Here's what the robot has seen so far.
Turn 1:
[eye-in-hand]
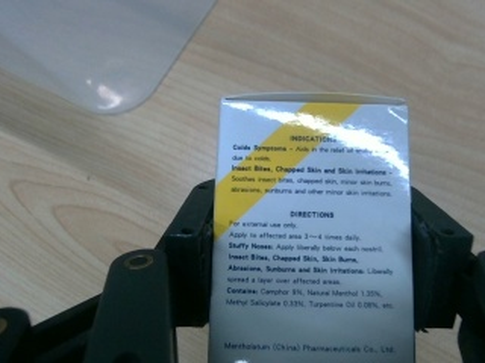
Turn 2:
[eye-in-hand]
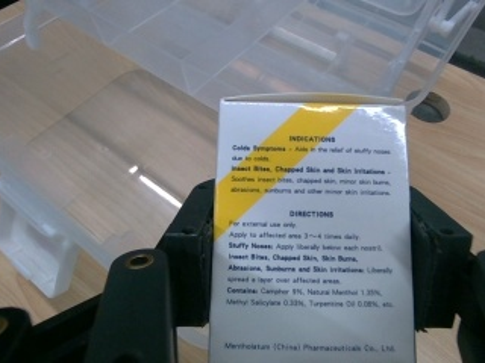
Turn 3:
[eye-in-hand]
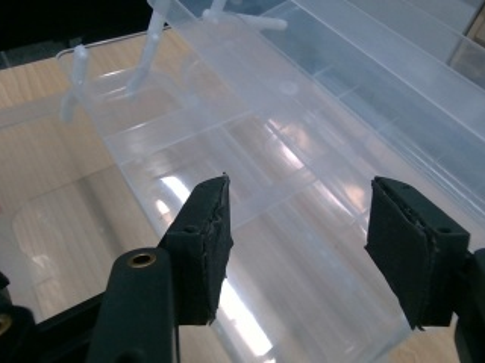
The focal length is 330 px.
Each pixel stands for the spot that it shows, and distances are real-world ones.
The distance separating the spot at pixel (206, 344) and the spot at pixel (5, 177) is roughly 0.274 metres.
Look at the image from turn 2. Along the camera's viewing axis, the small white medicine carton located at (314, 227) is 0.078 metres out.
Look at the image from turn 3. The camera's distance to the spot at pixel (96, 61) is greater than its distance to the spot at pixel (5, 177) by 0.125 metres.
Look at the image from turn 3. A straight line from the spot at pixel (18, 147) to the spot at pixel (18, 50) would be 1.399 metres long.
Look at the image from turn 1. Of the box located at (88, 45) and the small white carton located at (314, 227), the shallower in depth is the small white carton.
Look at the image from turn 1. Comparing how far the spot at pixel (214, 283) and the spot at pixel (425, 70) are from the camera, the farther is the spot at pixel (425, 70).
